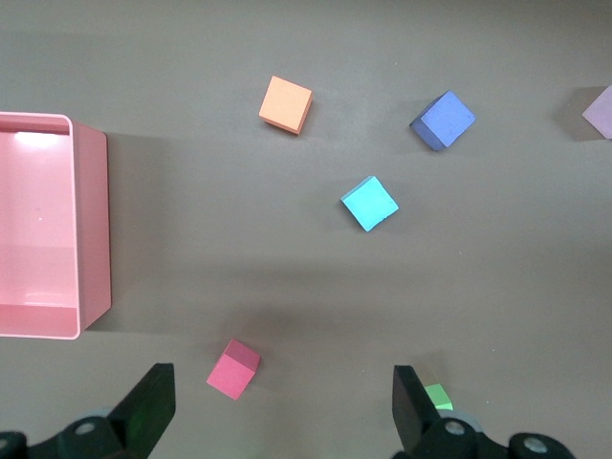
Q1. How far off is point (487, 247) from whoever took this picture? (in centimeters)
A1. 61.8 cm

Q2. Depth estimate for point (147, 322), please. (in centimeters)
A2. 64.1 cm

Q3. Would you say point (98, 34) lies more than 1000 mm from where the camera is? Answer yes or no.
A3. no

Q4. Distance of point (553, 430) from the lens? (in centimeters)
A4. 66.5 cm

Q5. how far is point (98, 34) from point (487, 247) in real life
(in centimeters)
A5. 71.1 cm

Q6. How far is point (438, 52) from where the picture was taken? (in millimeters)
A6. 574 mm

